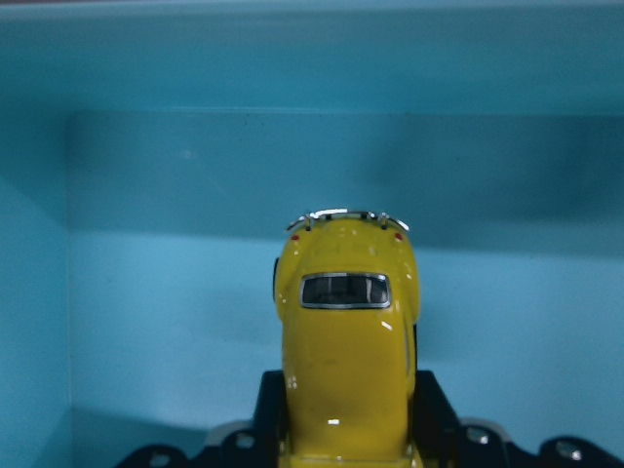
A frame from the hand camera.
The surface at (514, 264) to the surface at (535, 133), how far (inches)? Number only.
2.2
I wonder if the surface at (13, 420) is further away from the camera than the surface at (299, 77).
yep
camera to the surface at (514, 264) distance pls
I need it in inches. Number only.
7.7
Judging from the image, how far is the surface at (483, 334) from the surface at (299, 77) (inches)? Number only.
5.3
